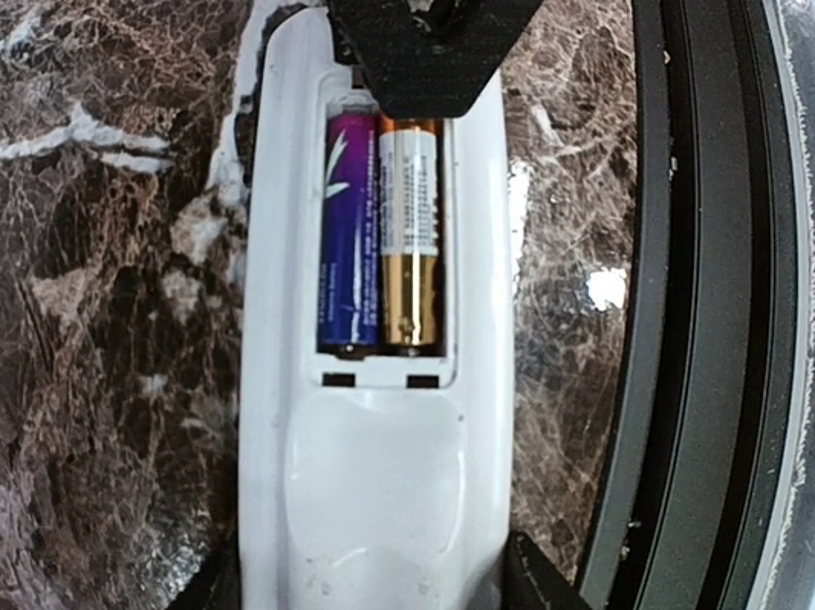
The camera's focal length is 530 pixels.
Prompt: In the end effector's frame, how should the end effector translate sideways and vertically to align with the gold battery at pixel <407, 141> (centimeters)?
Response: right: 0.5 centimeters, up: 7.3 centimeters

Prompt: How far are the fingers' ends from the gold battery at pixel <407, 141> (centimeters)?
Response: 8.0 centimeters

